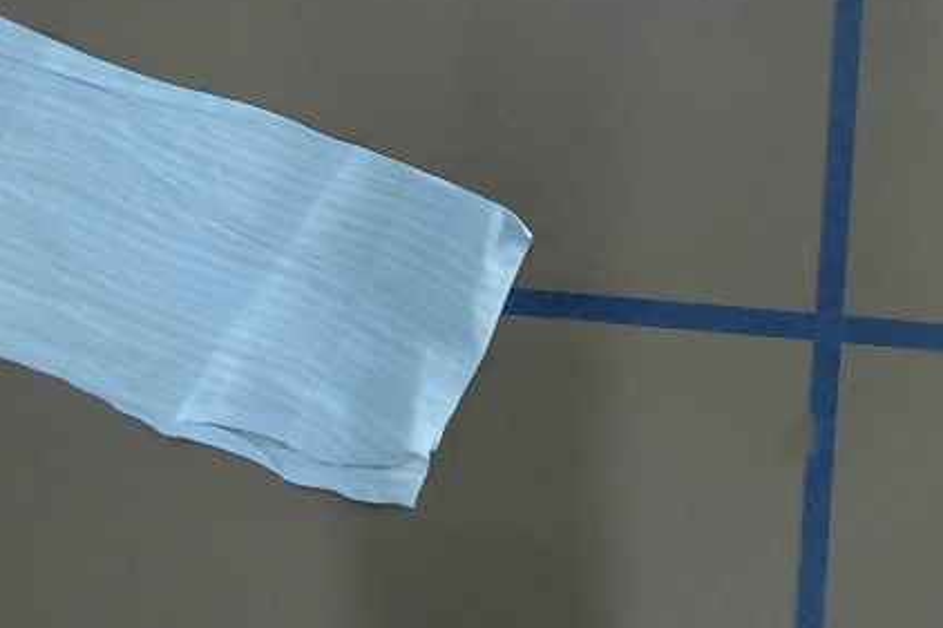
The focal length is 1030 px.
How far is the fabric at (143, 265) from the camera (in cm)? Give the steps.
Physical span ~ 11.8 cm
Endpoints: (92, 394), (212, 96)
Apparent span = sqrt((212 - 92)**2 + (394 - 96)**2) = 321 px
Depth = focal length * physical span / apparent span = 1030 * 11.8 / 321 = 37.9 cm
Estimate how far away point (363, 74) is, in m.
0.383
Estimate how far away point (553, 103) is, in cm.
37.9
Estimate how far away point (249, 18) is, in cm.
38.7
